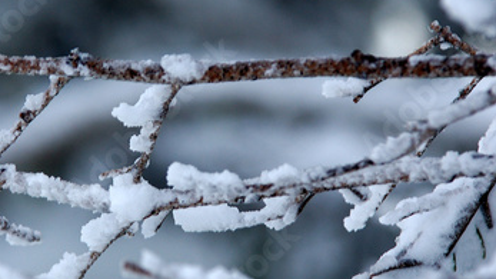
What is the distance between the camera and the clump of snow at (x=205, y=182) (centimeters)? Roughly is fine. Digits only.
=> 36
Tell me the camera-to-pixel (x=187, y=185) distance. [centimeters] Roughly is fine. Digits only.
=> 37
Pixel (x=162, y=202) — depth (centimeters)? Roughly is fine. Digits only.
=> 38
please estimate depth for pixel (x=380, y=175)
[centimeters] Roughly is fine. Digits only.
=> 37
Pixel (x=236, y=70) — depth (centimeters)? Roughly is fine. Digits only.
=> 36
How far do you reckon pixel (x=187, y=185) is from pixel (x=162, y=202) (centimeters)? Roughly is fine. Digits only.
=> 2
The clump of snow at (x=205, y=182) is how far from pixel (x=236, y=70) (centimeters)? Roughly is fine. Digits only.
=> 4
